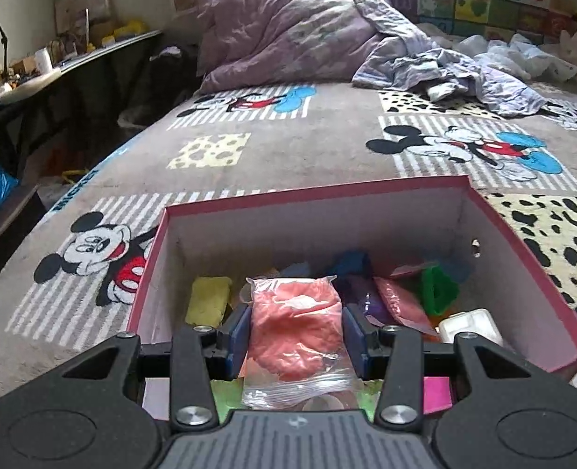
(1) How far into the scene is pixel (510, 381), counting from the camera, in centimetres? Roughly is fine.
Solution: 6 centimetres.
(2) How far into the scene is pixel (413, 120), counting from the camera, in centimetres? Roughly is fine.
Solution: 68 centimetres.
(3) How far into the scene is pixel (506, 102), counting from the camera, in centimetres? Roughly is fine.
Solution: 74 centimetres.
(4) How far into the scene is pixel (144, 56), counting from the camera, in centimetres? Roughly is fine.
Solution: 149 centimetres.
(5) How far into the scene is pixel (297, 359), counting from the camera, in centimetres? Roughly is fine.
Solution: 13 centimetres.
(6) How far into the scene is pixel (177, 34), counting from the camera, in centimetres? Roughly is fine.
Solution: 143 centimetres.
